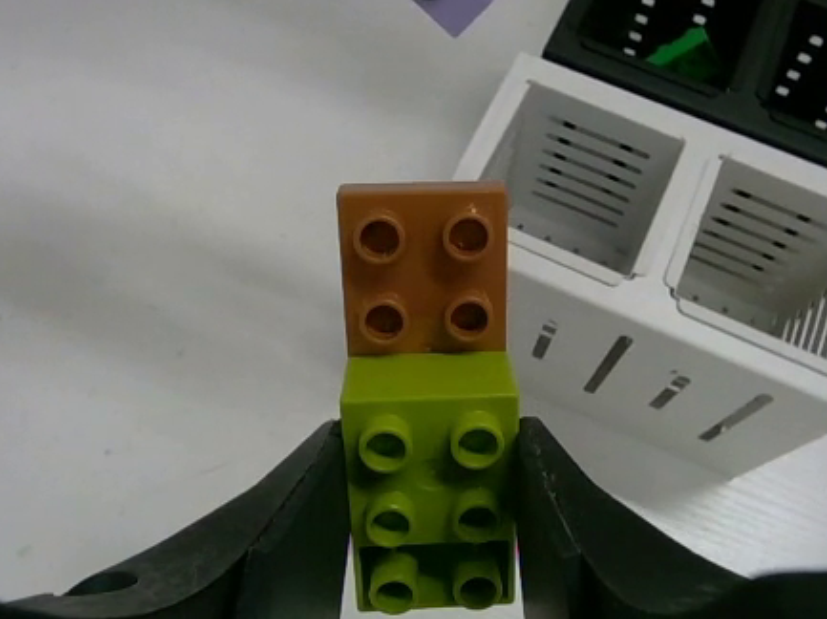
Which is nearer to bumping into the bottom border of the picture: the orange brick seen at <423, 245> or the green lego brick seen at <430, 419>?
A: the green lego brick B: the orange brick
A
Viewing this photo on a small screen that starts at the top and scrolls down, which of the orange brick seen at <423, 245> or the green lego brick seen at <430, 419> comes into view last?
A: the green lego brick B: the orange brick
A
